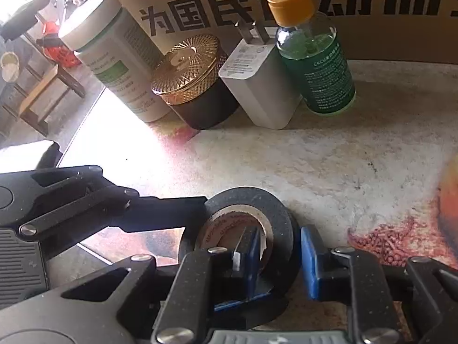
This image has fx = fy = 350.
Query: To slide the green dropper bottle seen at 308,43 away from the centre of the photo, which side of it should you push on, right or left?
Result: left
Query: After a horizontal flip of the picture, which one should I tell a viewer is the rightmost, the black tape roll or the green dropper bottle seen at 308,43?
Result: the black tape roll
